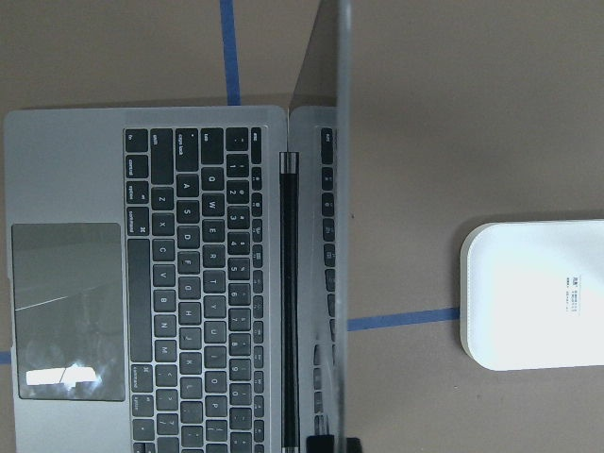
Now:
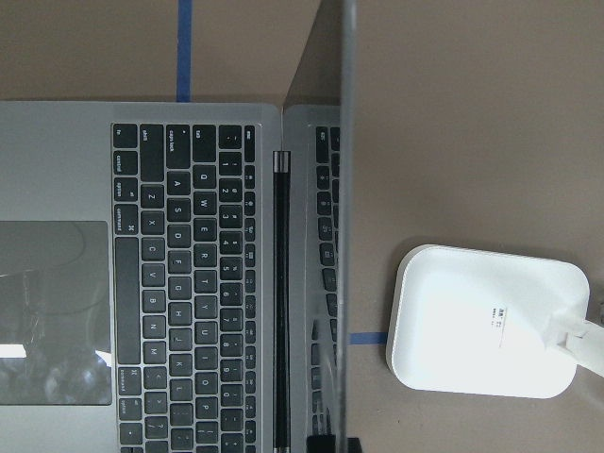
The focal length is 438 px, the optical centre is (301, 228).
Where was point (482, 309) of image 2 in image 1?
[554, 280]
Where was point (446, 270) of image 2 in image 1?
[514, 242]
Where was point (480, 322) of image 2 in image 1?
[554, 292]
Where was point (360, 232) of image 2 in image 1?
[420, 212]
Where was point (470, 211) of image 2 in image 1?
[533, 180]
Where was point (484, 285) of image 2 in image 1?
[555, 254]
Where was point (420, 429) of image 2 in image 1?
[500, 406]
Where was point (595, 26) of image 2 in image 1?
out of view
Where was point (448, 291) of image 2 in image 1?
[518, 263]
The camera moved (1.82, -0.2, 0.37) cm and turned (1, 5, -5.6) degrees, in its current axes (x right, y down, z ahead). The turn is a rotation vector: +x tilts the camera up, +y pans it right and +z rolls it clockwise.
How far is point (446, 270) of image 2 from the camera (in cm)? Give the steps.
Same point in image 1: (514, 242)
Lens distortion: small
With the camera's turn undone = (514, 242) rotated by (-1, -5, 5.6) degrees = (466, 267)
Disparity in x = 466 - 446 = 20 px
Pixels from centre = 466 - 301 = 165 px
Depth = (focal length * move right - pixels from centre * move ahead) / disparity = (438 * 1.82 - 165 * 0.37) / 20 = (797.16 - 61.05) / 20 = 736.11 / 20 = 36.8 cm
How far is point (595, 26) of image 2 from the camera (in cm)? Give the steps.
Same point in image 1: out of view, so can't triangulate
Depth ~ 37.7 cm
